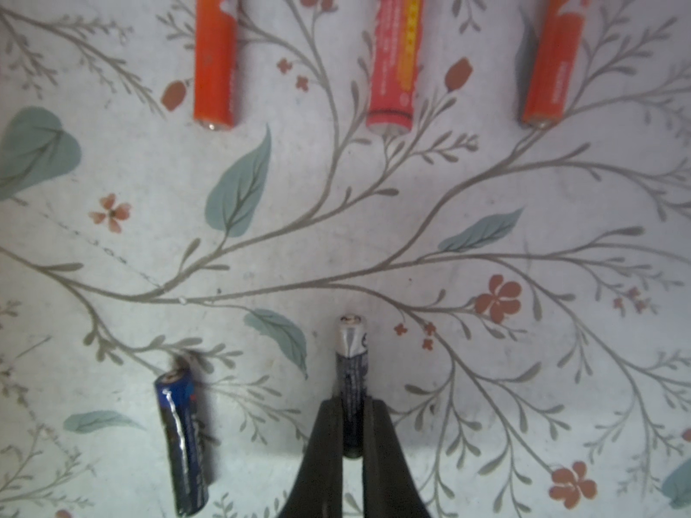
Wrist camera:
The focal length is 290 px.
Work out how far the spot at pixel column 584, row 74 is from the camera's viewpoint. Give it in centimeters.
9 cm, roughly.
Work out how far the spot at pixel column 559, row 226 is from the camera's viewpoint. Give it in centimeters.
10 cm, roughly.
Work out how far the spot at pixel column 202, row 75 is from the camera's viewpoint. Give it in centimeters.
8 cm, roughly.
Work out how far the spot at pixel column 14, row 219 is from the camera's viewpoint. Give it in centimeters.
9 cm, roughly.
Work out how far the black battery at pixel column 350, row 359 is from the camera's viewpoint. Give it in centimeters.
9 cm, roughly.
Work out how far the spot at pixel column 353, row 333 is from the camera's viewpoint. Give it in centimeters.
9 cm, roughly.
